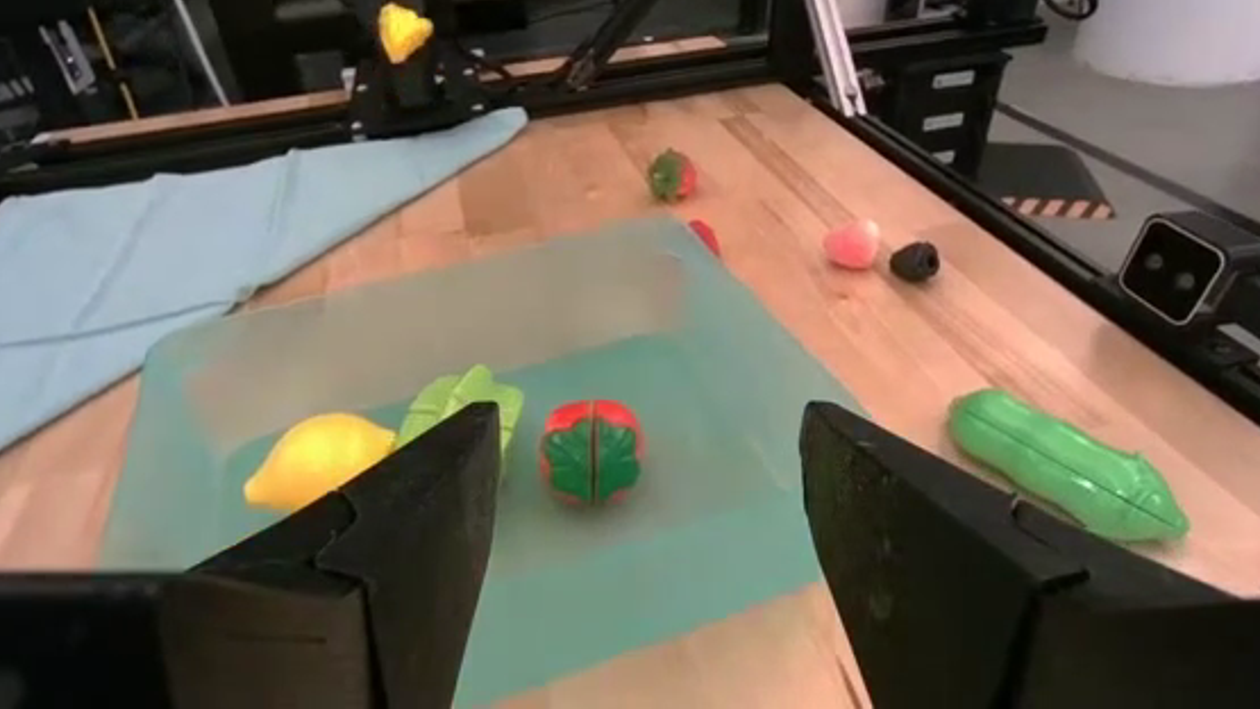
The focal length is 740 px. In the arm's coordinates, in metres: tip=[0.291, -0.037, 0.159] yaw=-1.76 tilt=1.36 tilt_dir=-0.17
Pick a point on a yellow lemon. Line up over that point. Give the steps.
Yellow lemon: pixel (332, 446)
Spot straight below the gripper: below the picture
Error right in the picture ≈ -0.126 m
Error up in the picture ≈ 0.141 m
Picture right, in the arm's axes = (cos(yaw), sin(yaw)) = (cos(-1.76), sin(-1.76)) = (-0.188, -0.982)
Picture up, in the arm's axes = (-sin(yaw), cos(yaw)) = (0.982, -0.188)
Move = error right × picture right + error up × picture up = -0.126 × (-0.188, -0.982) + 0.141 × (0.982, -0.188) = (0.162, 0.097) m
New position = tip + move = (0.291, -0.037) + (0.162, 0.097) = (0.453, 0.060) m
Distance to move = √(0.162² + 0.097²) = 0.189 m
Lined up already (within 0.02 m)? 0.189 ≥ 0.02, so no
